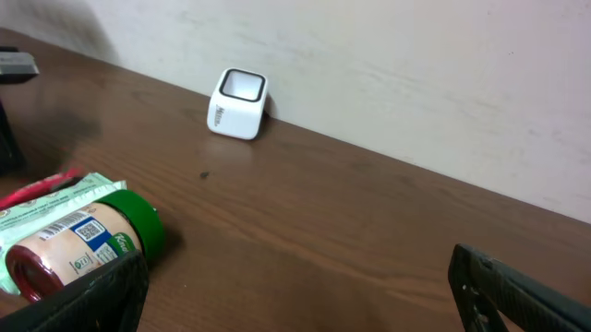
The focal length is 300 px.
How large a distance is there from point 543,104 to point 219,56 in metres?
0.58

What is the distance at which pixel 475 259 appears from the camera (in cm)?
8.2

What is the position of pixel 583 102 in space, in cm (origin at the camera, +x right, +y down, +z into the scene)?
(47.2, -10.1, 48.3)

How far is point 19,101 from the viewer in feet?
1.45

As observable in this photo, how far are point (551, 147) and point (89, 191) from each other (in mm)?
698

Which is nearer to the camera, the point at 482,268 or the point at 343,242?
the point at 482,268

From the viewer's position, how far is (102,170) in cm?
36.0

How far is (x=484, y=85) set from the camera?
50.4 cm

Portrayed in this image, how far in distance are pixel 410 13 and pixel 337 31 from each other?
0.12m

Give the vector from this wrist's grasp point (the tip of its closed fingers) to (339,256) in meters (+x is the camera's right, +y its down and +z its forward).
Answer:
(0.052, 0.068, 0.238)

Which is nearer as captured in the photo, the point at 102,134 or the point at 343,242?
the point at 343,242

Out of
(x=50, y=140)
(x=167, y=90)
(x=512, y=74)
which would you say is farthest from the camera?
(x=167, y=90)

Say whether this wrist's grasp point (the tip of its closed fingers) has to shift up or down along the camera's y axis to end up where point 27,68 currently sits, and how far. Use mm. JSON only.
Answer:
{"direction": "up", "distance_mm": 135}

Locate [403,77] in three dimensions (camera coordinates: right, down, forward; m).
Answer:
(0.194, -0.155, 0.526)

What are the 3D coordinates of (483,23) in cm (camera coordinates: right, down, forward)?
(29.9, -22.2, 46.6)

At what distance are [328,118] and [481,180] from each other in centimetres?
32.1

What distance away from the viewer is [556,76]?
1.560 feet

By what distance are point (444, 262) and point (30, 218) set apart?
1.419ft

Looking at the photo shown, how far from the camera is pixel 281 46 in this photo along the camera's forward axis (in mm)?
549

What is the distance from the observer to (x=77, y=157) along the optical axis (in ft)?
1.21

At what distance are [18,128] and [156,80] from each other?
0.28 meters

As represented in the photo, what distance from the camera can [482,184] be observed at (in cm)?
58.1

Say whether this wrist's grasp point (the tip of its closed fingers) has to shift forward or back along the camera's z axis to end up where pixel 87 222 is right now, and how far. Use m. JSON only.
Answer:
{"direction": "forward", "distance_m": 0.117}

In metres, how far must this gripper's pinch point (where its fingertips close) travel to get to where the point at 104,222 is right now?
0.18

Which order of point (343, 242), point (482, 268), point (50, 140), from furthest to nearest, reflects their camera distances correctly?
1. point (50, 140)
2. point (343, 242)
3. point (482, 268)

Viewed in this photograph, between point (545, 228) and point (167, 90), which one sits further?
point (167, 90)

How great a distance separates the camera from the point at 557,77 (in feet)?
1.56
